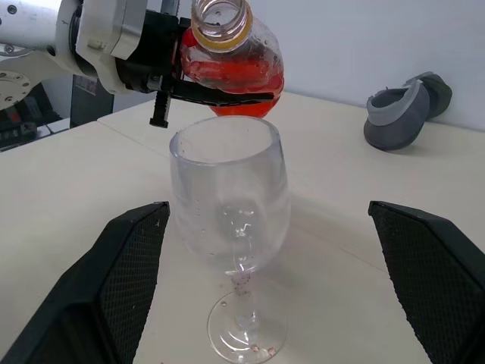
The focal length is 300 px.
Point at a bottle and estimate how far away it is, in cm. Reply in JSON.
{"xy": [229, 51], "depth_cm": 18.2}
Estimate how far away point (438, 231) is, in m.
0.072
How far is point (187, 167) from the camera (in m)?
0.136
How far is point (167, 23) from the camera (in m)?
0.188
